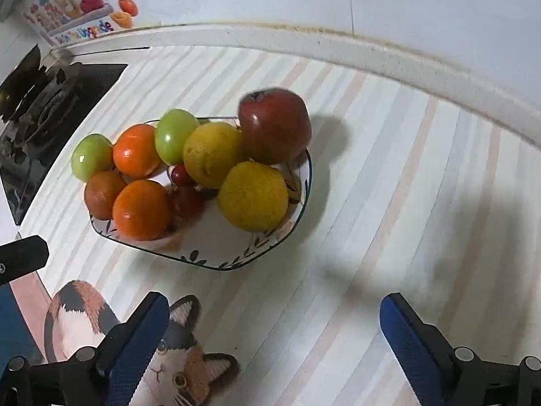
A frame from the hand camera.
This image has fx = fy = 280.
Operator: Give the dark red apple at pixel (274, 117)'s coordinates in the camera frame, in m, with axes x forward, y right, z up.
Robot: 0.201, 0.001, 0.075
